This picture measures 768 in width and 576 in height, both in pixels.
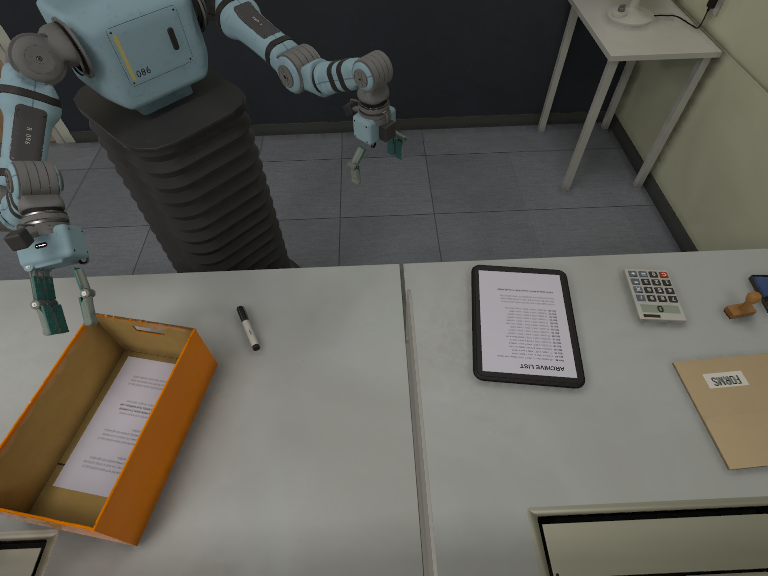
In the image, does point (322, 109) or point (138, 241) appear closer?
point (138, 241)

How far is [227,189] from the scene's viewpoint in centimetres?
123.8

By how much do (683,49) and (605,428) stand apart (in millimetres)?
1817

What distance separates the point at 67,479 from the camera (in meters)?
0.928

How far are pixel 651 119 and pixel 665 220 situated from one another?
1.859ft

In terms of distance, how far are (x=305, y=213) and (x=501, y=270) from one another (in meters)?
1.485

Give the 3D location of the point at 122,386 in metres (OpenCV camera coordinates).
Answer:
(-0.596, 0.225, 1.050)

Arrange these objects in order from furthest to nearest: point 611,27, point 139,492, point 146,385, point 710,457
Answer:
1. point 611,27
2. point 146,385
3. point 710,457
4. point 139,492

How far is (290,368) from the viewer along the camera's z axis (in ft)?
3.522

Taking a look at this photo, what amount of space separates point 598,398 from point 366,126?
0.769 m

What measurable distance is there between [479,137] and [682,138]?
107.5cm

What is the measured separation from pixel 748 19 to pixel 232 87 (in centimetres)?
200.5

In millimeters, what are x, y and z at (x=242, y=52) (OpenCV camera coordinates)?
(-766, -1274, 2491)

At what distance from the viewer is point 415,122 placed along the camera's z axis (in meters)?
2.866

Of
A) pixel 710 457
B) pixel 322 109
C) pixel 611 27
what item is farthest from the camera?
pixel 322 109

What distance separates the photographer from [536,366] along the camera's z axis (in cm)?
105.2

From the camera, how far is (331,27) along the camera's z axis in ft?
7.898

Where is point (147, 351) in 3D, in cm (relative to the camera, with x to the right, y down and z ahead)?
(-56.1, 15.1, 109.1)

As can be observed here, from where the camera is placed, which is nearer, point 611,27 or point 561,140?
point 611,27

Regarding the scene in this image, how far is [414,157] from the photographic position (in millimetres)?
2740

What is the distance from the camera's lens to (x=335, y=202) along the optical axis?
99.01 inches

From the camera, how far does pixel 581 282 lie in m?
1.210
